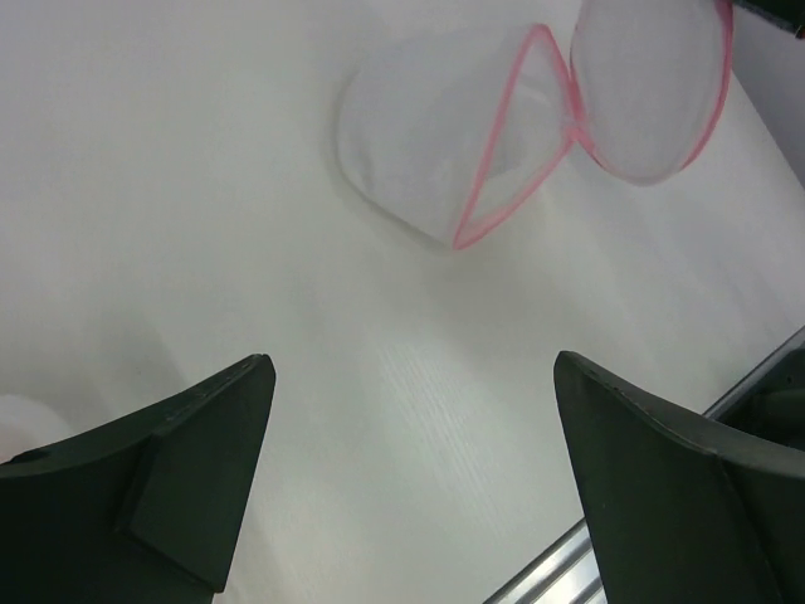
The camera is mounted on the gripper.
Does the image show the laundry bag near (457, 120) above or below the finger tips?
Above.
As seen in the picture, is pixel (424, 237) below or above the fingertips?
Above.
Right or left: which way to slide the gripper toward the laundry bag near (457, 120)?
Right.
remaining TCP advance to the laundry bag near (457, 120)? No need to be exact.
About 34 cm.
